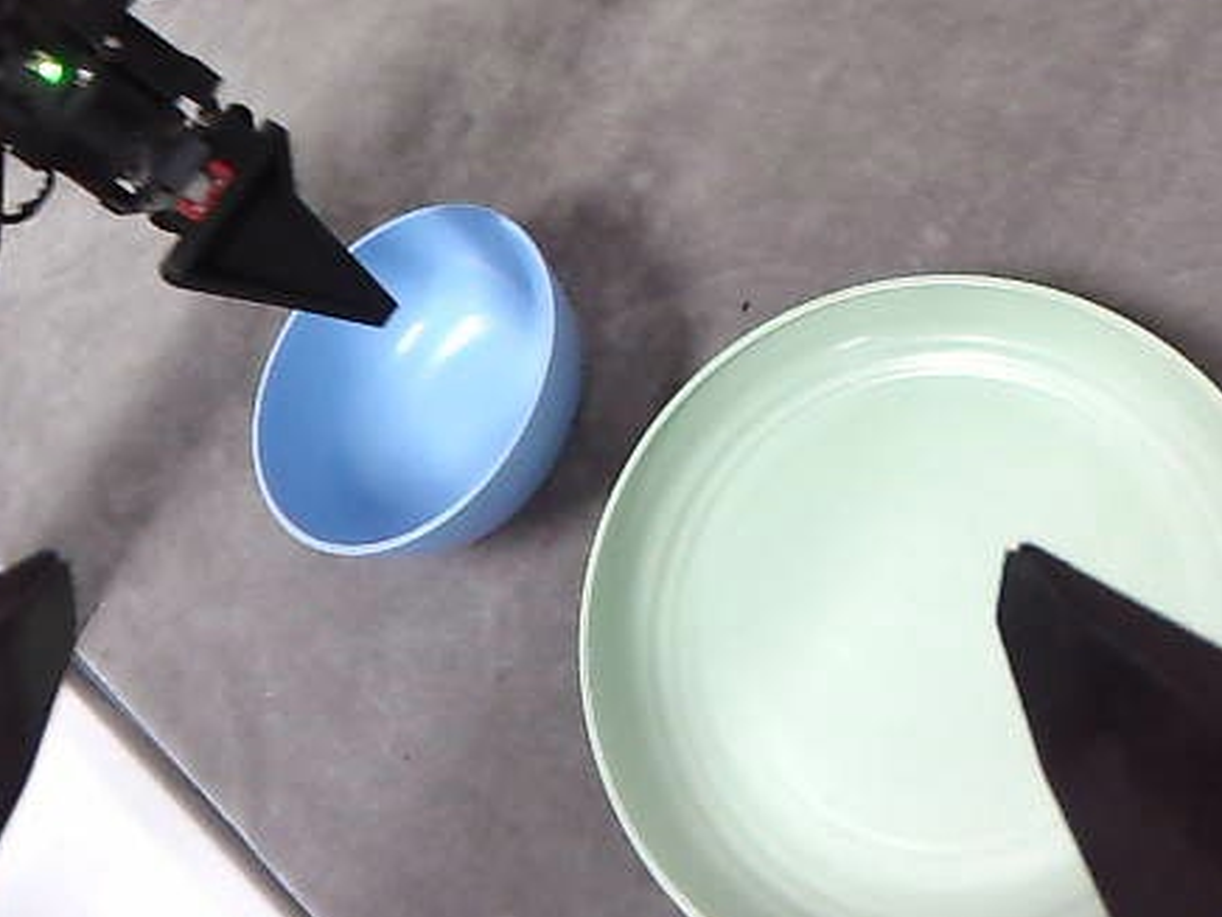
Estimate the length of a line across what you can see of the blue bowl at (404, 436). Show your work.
Physical size ≈ 12.9 cm
Edges: (286, 527), (546, 268)
Size in the image = √((546 - 286)² + (527 - 268)²) = 367 px
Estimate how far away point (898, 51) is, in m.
0.46
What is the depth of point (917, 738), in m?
0.35
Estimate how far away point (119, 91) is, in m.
0.39
